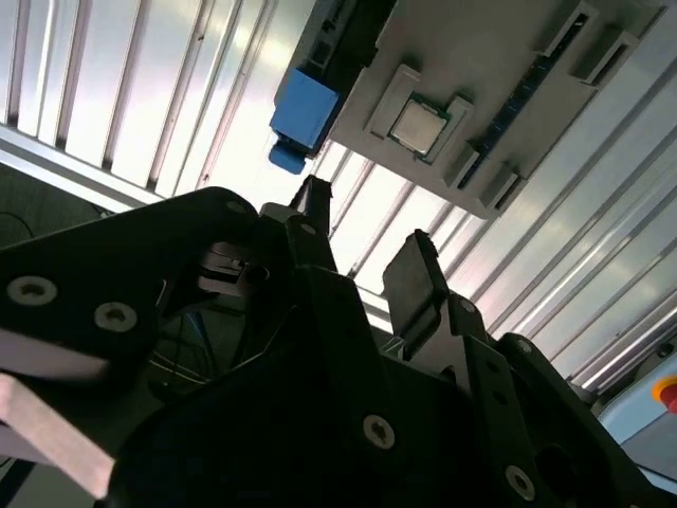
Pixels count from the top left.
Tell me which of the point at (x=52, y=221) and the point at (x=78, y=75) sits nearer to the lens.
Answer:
The point at (x=78, y=75).
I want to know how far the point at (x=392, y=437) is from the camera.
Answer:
6.7cm.
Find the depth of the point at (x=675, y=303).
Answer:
40.8cm.
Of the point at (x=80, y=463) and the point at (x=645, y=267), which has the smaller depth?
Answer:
The point at (x=80, y=463).
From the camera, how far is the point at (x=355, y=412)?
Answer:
6.8cm.
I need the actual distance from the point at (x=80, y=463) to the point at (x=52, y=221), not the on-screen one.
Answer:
157.5cm.
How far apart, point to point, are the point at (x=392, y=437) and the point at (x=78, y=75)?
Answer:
37.2cm.
